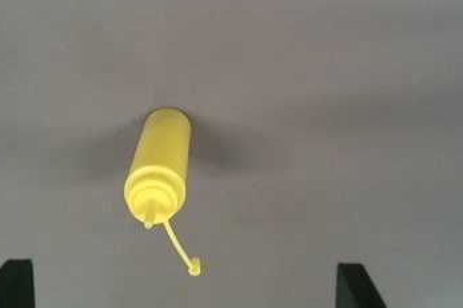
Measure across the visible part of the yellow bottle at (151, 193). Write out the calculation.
Actual span ≈ 4.5 cm
Opposite edges: (126, 196), (184, 191)
Span in pixels = √((184 − 126)² + (196 − 191)²) = 58 px
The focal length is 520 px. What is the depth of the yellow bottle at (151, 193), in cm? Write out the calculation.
Depth = focal length × actual span / span in pixels = 520 × 4.5 / 58 = 40.3 cm
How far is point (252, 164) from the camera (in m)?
0.55
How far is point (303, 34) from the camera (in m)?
0.50
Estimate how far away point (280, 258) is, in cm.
58.6
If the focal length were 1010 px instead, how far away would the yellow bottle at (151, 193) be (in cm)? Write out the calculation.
Depth = focal length × actual span / span in pixels = 1010 × 4.5 / 58 = 78.4 cm
